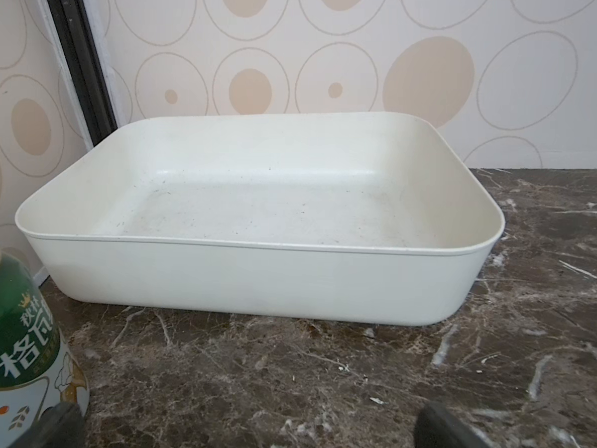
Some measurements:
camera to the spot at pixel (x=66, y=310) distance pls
0.263 meters
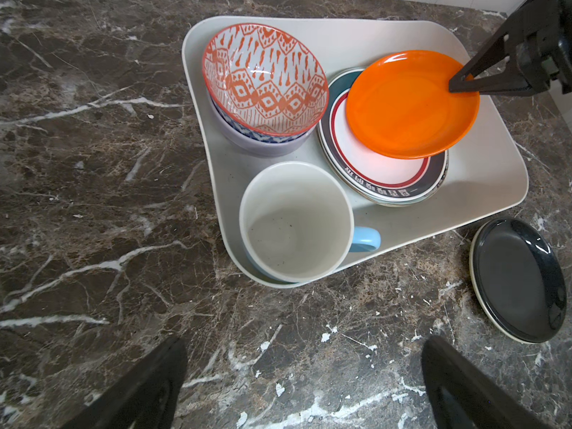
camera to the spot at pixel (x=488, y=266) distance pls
0.307 meters
